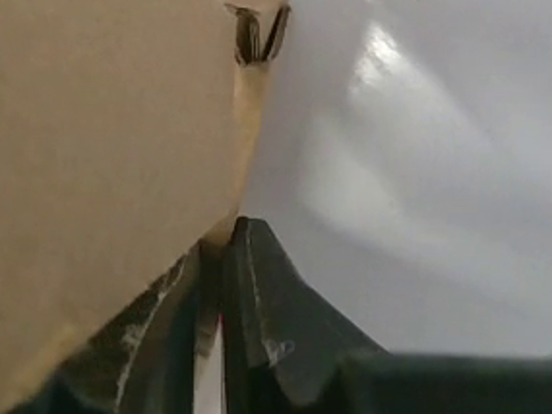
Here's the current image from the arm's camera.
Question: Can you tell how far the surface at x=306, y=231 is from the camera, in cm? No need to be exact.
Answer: 16 centimeters.

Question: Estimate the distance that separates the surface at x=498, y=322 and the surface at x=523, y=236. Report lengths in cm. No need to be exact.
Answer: 2 centimeters.

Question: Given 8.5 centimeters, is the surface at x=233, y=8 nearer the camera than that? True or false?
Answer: False.

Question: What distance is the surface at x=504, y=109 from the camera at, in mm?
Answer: 134 millimeters.

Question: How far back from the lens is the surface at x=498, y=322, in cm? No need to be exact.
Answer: 15 centimeters.

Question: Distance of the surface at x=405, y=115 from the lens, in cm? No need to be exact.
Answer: 14 centimeters.

